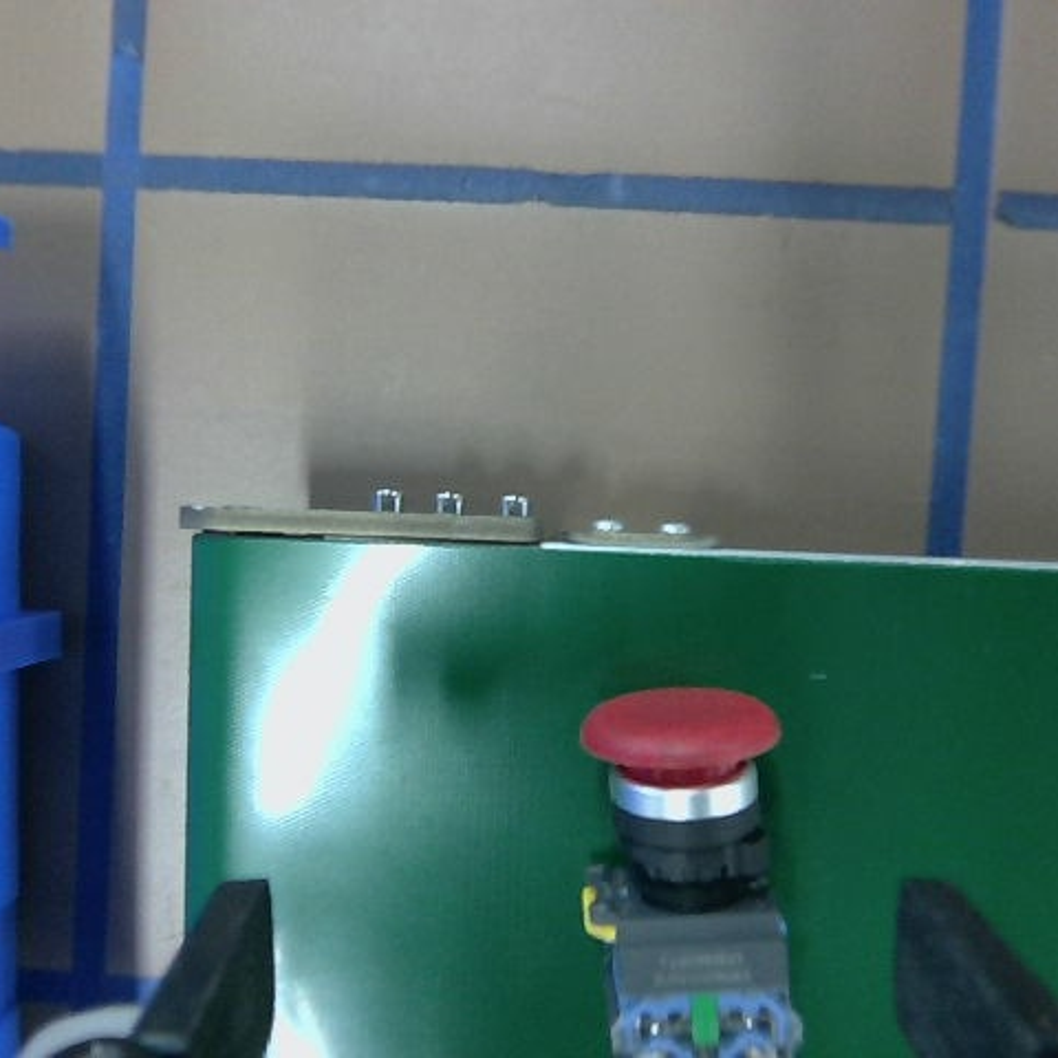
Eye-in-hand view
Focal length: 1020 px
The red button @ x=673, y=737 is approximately 2.1 cm in width.
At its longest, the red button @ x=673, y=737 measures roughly 4.3 cm.
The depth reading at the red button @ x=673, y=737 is 21.5 cm.
